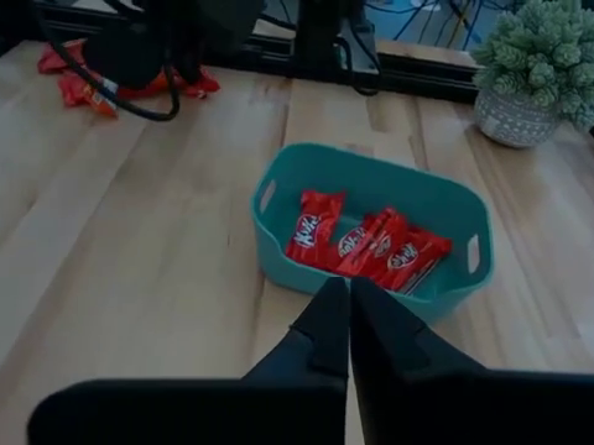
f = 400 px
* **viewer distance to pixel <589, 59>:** 37 centimetres.
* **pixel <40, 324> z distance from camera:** 24 centimetres.
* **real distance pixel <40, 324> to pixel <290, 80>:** 39 centimetres.
